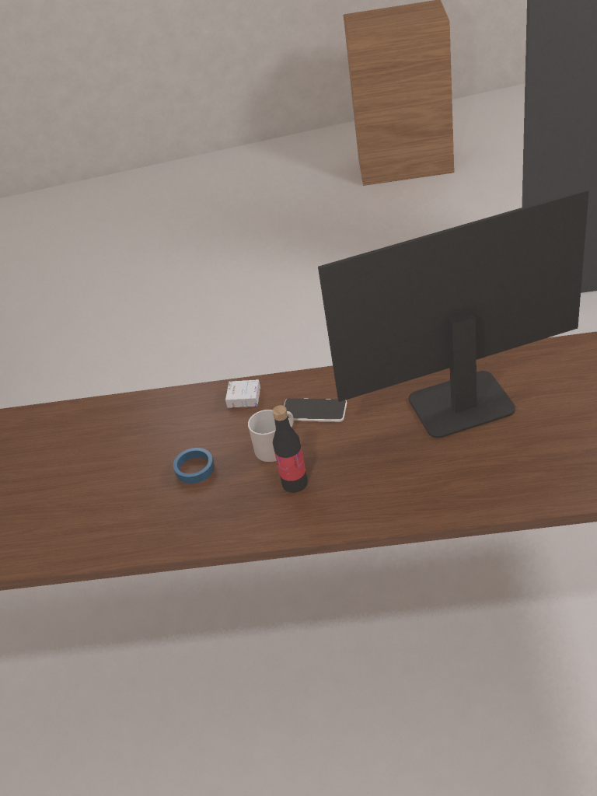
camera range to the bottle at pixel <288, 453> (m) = 2.01
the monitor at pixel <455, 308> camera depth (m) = 2.03
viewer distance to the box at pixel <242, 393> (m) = 2.33
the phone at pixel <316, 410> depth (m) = 2.28
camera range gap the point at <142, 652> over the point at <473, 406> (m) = 0.36
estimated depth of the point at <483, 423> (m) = 2.17
